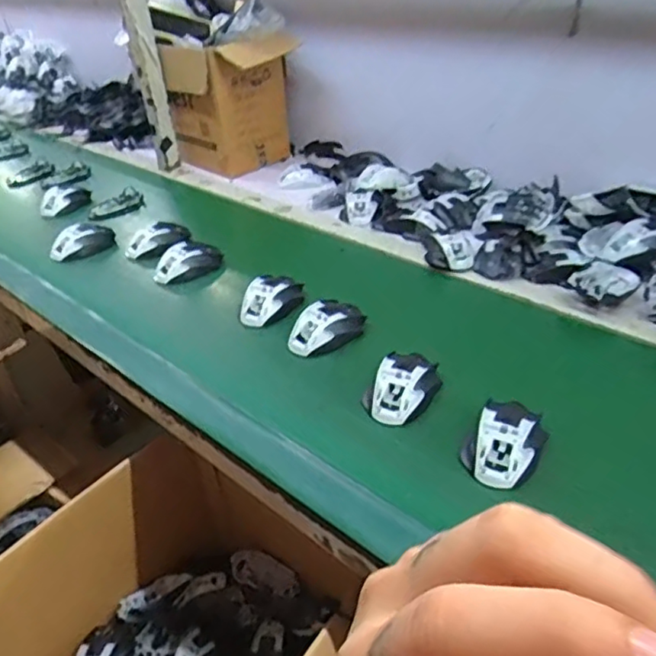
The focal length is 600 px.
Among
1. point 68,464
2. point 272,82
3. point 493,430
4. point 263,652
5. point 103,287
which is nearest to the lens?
point 493,430

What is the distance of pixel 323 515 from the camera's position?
1.885ft

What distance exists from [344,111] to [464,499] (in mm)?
1450

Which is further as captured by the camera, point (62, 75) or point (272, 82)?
point (62, 75)

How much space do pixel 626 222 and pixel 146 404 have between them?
2.580 feet

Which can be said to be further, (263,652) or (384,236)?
(384,236)

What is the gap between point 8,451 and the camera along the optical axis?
1.134 m

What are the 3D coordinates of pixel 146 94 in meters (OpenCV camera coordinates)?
(-0.385, -0.495, 1.279)

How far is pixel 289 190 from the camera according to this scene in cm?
125.1

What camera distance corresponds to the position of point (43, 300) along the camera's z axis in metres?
0.922

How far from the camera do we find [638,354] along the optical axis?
0.807 meters

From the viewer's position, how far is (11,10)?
2051 millimetres

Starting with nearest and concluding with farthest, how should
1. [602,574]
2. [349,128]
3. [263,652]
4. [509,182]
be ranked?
[602,574], [263,652], [509,182], [349,128]

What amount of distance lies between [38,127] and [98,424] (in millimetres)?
861

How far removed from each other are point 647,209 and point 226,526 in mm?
834

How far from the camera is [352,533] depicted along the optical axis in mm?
550

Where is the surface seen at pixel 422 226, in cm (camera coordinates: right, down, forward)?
(16.5, -17.5, 104.3)

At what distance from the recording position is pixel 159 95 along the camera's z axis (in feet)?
4.154

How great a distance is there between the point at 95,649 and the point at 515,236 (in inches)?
34.83

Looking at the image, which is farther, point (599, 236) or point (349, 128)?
point (349, 128)

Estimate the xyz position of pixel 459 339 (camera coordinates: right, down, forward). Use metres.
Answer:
(0.214, 0.019, 0.978)

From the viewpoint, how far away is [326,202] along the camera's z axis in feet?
3.829

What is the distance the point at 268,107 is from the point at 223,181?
0.611 ft
